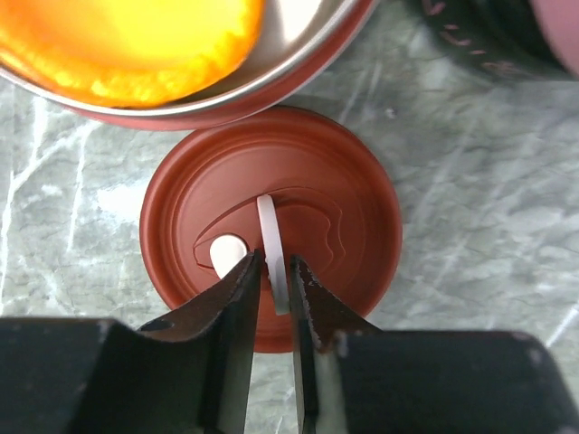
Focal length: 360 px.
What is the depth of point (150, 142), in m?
0.156
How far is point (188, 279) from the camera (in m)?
0.160
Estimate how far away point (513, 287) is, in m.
0.183
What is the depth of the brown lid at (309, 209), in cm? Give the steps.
Physical size ≈ 10.9 cm
Edges: (143, 204), (399, 213)
Size in the image = sqrt((399 - 143)^2 + (213 - 204)^2) = 256 px
Depth = focal length * physical size / size in the image = 360 * 10.9 / 256 = 15.3 cm
